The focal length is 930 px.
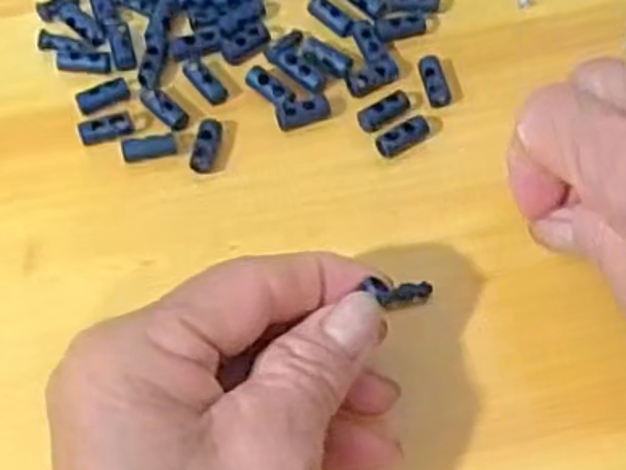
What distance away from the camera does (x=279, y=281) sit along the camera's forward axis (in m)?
0.24

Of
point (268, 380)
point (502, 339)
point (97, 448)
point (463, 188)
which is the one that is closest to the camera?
point (97, 448)

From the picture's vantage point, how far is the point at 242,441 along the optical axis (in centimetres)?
20.4

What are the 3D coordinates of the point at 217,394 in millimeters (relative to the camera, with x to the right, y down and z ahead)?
(-23, 38, 218)

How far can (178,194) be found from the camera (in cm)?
30.6

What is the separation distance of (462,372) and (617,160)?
8.0 cm

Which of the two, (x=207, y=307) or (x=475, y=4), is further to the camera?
(x=475, y=4)

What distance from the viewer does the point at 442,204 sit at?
30.9cm

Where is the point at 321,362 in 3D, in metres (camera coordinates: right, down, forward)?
(0.002, 0.032, 0.228)

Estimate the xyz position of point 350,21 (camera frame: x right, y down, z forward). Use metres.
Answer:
(0.013, -0.076, 0.339)

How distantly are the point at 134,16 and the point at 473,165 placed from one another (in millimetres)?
131

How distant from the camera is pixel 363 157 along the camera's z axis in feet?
1.04

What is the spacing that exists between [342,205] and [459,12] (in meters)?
0.09

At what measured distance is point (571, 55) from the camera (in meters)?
0.34

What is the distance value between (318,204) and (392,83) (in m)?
0.05

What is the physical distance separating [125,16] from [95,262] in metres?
0.10

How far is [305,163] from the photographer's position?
0.31 meters

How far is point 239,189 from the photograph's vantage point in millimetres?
307

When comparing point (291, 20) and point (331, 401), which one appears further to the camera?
point (291, 20)

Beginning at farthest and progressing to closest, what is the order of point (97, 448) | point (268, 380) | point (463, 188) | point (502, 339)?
point (463, 188)
point (502, 339)
point (268, 380)
point (97, 448)

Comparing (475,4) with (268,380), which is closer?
(268,380)

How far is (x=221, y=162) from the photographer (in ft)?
1.02

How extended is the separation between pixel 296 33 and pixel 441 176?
0.247 feet
